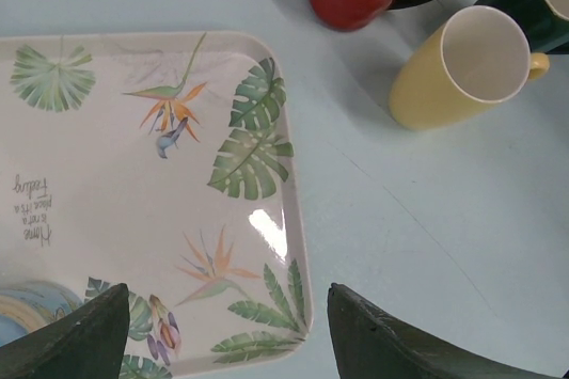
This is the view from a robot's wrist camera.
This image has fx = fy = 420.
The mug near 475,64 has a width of 7.4cm.
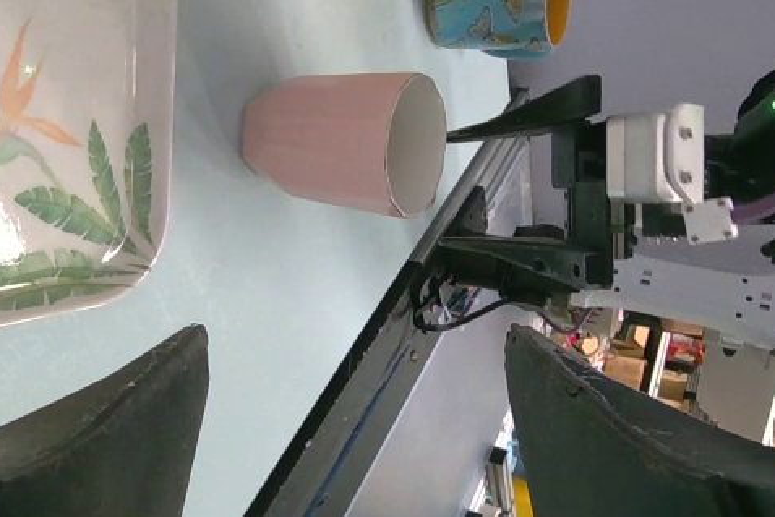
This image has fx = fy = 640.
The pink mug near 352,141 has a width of 7.7cm.
